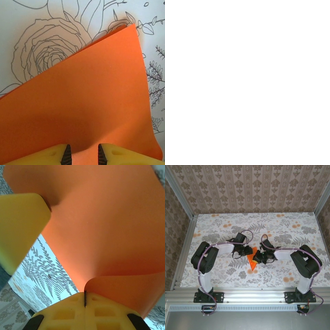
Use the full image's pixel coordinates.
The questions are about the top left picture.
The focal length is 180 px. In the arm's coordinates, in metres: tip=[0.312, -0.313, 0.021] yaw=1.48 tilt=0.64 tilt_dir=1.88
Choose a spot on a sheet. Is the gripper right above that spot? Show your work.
Sheet: at (70, 108)
Spot straight below the gripper: (80, 147)
Gap right in the image ~ -0.005 m
Gap up in the image ~ 0.024 m
Image right, in the arm's axes = (cos(yaw), sin(yaw)) = (cos(1.48), sin(1.48)) = (0.091, 0.996)
Image up, in the arm's axes = (-sin(yaw), cos(yaw)) = (-0.996, 0.091)
Move = gap right * image right + gap up * image up = -0.005 * (0.091, 0.996) + 0.024 * (-0.996, 0.091) = (-0.024, -0.003) m
New position = tip + move = (0.312, -0.313) + (-0.024, -0.003) = (0.288, -0.316) m
Length of the move = sqrt((-0.024)**2 + (-0.003)**2) = 0.024 m
Lined up (within 0.02 m)? 0.024 >= 0.02, so no
